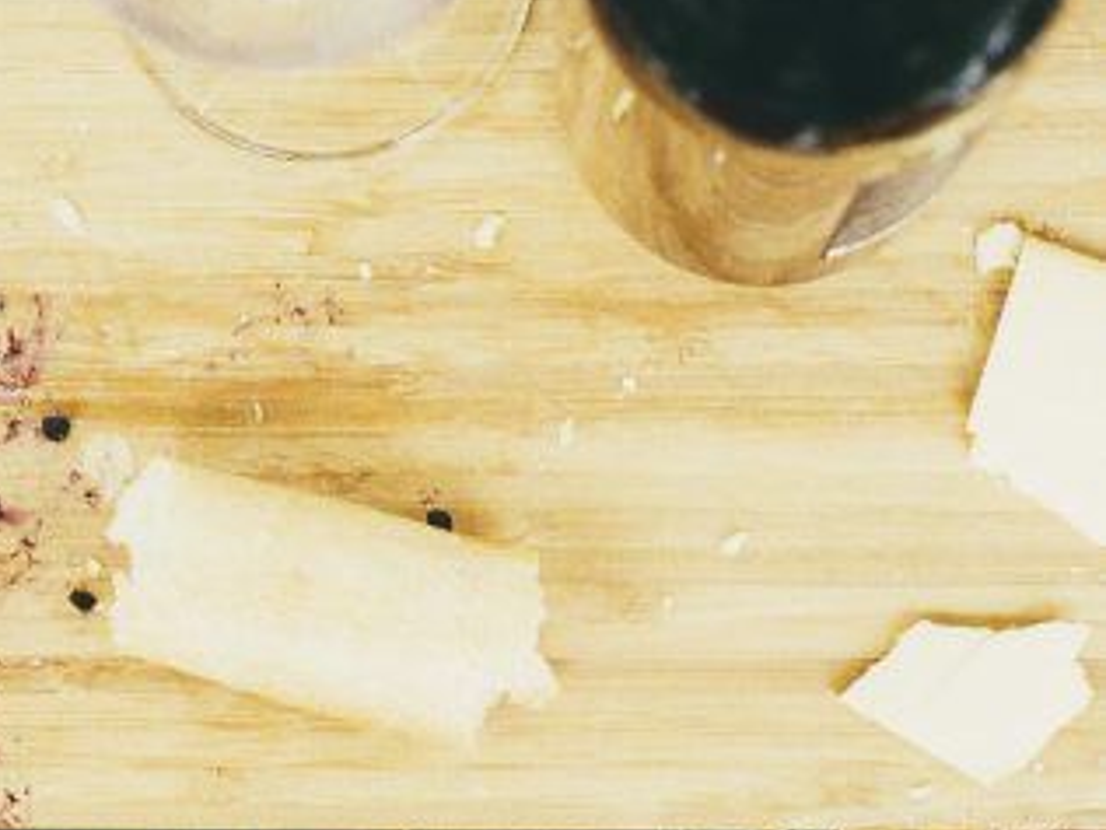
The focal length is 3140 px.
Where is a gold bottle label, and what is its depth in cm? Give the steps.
Location: (740, 176)
Opposite edges: (565, 124), (915, 211)
Apparent size = sqrt((915 - 565)^2 + (211 - 124)^2) = 361 px
Actual size: about 6.7 cm
Distance from the camera = focal length * actual size / apparent size = 3140 * 6.7 / 361 = 58.3 cm
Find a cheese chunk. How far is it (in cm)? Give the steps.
Location: (323, 604)
Opposite edges: (110, 537), (547, 667)
Apparent size = sqrt((547 - 110)^2 + (667 - 537)^2) = 456 px
Actual size: about 9.1 cm
Distance from the camera = focal length * actual size / apparent size = 3140 * 9.1 / 456 = 62.7 cm
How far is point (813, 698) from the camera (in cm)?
64.3
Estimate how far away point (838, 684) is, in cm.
64.3
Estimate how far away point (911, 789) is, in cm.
64.9
